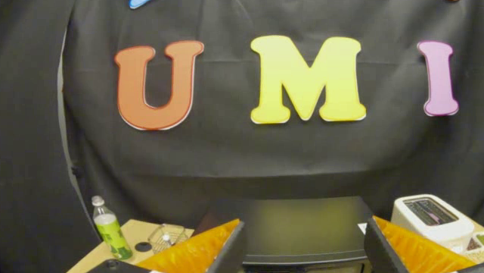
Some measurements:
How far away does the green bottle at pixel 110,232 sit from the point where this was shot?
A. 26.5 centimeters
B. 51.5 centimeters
B
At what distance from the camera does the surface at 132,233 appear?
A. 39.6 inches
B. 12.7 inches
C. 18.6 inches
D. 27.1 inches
D
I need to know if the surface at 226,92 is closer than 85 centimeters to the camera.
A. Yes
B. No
A
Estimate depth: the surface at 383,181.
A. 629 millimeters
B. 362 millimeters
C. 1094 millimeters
A
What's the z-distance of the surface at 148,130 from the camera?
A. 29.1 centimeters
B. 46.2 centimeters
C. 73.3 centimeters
C
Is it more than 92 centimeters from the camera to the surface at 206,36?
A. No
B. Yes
A
